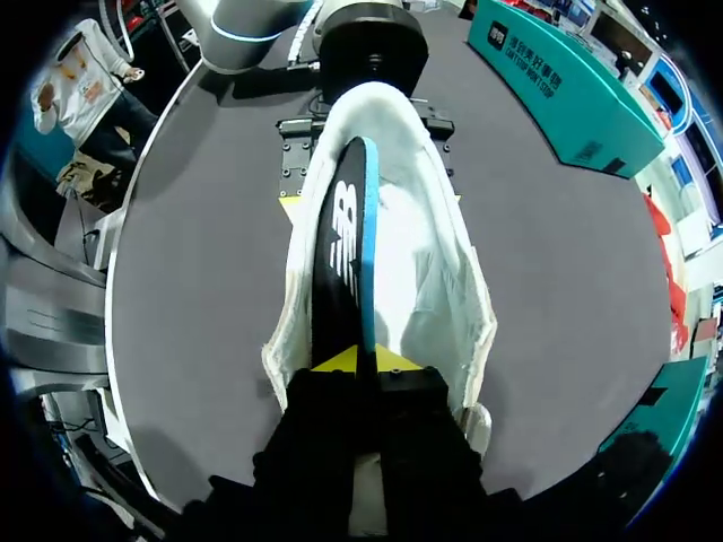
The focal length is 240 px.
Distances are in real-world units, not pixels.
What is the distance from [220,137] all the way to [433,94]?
0.918 ft

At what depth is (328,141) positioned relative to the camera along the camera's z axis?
104mm

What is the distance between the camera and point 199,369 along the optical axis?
0.524ft

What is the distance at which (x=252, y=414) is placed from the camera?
151mm

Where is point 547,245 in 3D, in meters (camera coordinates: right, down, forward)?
(0.184, -0.015, 0.193)

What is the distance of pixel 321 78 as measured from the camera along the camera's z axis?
0.13 meters

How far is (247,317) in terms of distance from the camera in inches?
6.87

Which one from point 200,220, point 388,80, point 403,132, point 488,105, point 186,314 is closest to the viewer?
point 403,132

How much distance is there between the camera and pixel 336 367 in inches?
3.60

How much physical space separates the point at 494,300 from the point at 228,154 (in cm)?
31.1

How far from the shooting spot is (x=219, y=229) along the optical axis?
0.20m

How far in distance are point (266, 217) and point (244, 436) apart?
0.651 ft

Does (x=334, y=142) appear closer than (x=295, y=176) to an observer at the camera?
Yes

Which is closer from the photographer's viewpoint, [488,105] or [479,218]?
[479,218]

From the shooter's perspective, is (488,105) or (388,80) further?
(488,105)

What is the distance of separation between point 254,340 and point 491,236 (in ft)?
0.73

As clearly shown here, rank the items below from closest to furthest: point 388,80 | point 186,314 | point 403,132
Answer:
1. point 403,132
2. point 388,80
3. point 186,314

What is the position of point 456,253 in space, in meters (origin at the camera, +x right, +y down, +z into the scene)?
(0.039, -0.003, 0.099)

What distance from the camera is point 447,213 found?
10.3 cm

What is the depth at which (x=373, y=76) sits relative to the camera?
120 mm

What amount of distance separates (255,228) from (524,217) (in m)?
0.26

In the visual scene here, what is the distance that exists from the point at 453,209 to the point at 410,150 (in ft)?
0.13

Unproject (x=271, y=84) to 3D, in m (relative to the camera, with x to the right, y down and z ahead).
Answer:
(-0.140, -0.260, 0.263)
